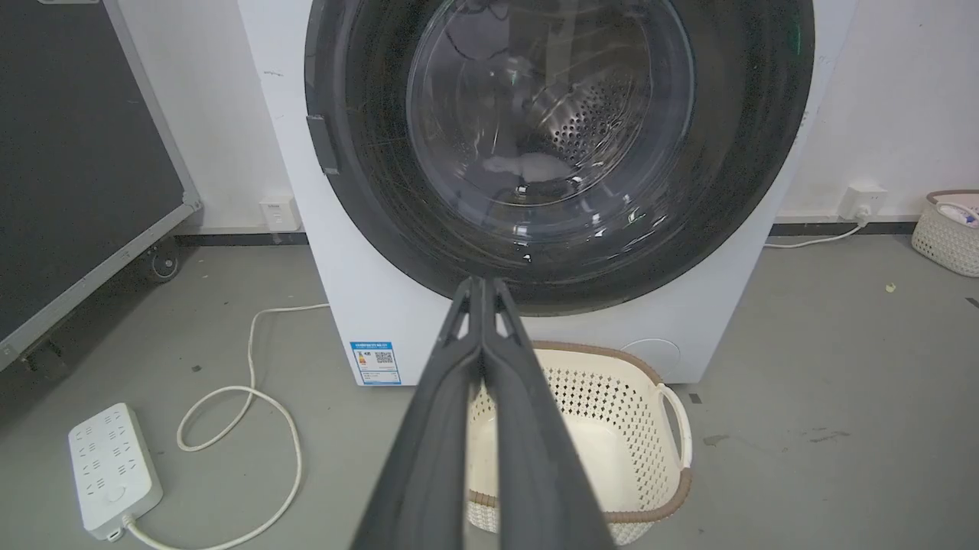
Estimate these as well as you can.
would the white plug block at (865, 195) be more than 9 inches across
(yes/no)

no

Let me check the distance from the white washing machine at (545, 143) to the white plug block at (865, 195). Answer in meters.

1.119 meters

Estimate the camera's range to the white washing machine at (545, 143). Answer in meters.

0.458 meters

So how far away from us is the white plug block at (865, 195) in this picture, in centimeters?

99.4 centimeters

